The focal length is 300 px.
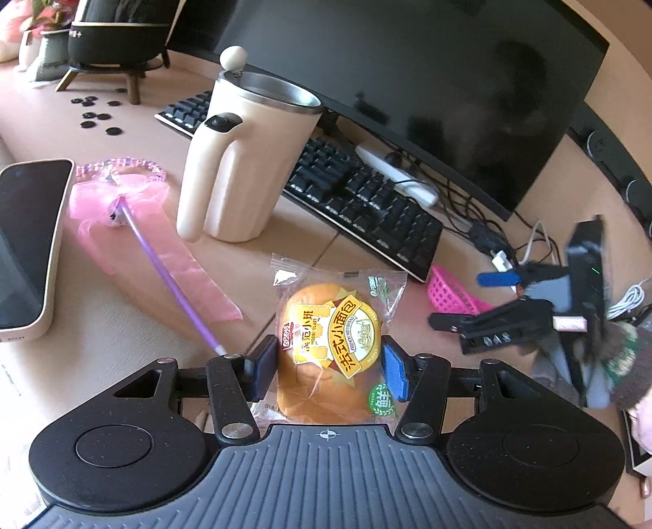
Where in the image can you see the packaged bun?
(330, 350)

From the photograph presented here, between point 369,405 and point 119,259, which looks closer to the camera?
point 369,405

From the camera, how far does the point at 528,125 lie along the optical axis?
0.344m

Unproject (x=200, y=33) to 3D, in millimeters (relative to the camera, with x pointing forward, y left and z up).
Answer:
(403, 236, 439)

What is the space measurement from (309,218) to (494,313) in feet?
0.721

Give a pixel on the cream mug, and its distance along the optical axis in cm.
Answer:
(241, 163), 20.3 cm

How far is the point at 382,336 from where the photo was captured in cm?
13.6

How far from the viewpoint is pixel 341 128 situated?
0.566 meters

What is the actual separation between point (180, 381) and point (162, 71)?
768 mm

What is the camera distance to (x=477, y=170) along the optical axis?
40.7 cm

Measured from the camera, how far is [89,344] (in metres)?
0.126

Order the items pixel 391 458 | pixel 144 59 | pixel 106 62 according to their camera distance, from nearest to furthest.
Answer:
1. pixel 391 458
2. pixel 106 62
3. pixel 144 59

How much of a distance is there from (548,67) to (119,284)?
0.581 meters

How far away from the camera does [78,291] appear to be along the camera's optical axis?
141 millimetres

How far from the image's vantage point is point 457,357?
286 mm

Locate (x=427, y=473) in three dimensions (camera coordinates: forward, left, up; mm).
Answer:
(44, -19, -38)

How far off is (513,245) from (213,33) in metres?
0.735

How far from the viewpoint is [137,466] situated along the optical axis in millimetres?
40

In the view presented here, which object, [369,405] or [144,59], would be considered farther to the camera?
[144,59]

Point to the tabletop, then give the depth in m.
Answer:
(122,326), 0.140 m
